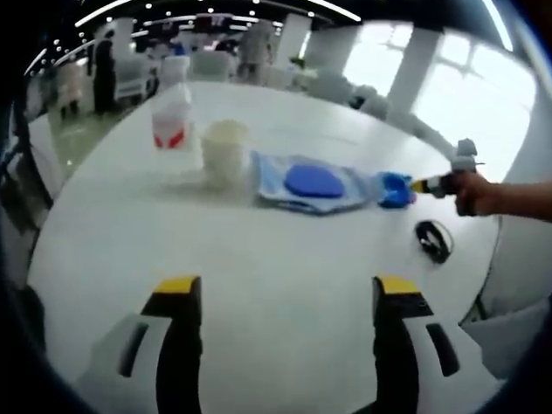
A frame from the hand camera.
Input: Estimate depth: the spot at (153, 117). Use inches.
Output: ~6.5 inches
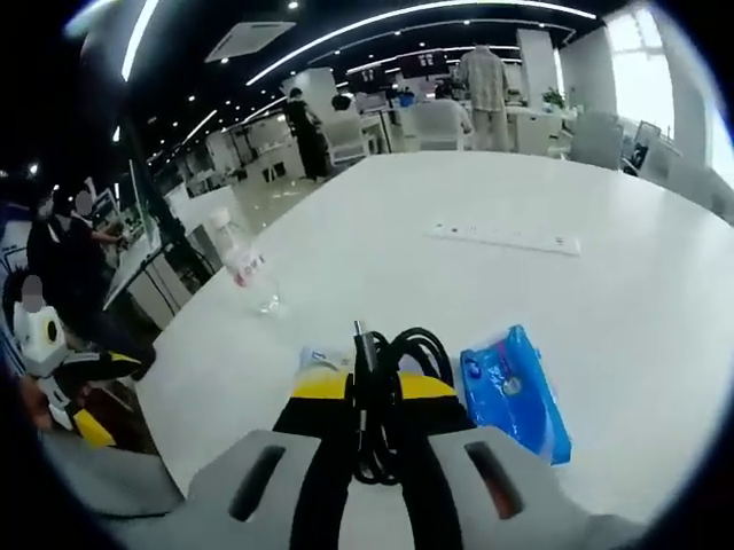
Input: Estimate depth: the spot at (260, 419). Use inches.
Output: ~8.8 inches
